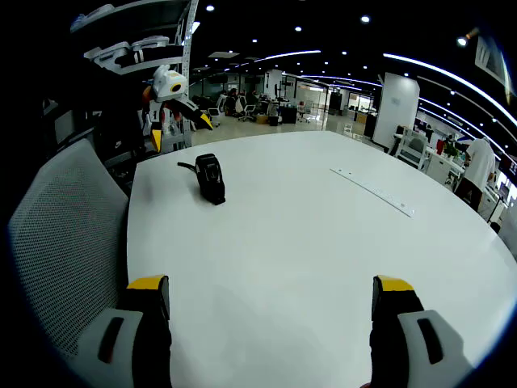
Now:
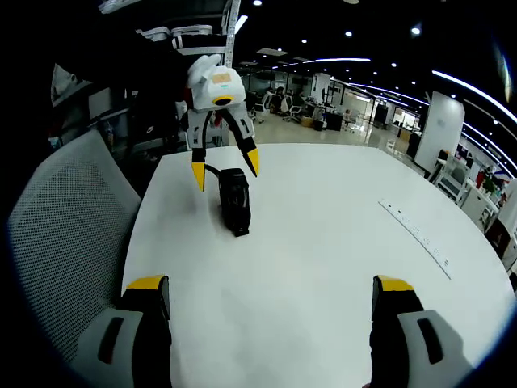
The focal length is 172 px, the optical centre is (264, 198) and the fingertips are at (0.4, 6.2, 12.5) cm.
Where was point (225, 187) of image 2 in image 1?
[203, 169]
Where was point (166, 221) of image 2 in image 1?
[155, 216]
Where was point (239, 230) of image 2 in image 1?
[217, 200]
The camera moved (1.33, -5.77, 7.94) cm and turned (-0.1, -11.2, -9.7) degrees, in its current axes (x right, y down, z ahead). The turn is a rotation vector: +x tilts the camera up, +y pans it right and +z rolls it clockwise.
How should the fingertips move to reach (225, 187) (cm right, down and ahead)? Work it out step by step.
Same point in image 1: (203, 169)
Lens distortion: too large to triangulate
Depth: about 26.4 cm
Right of the camera = (x - centre x) * depth / focal length = (225 - 264) * 26.4 / 172 = -6.0 cm
Down from the camera = (y - centre y) * depth / focal length = (187 - 198) * 26.4 / 172 = -1.7 cm
From the fingertips = (right, down, depth) - fingertips = (-6.0, -1.7, 26.4) - (0.4, 6.2, 12.5) = (-6.4, -7.9, 13.9) cm
Between the fingers? no
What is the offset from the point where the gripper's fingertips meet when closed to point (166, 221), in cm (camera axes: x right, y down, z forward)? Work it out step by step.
Same point in image 1: (155, 216)
Lens distortion: too large to triangulate
Depth: about 28.6 cm
Right of the camera: about -18.6 cm
Down from the camera: about 4.3 cm
From the fingertips = (right, down, depth) - fingertips = (-18.6, 4.3, 28.6) - (0.4, 6.2, 12.5) = (-19.0, -1.9, 16.1) cm
Between the fingers? no
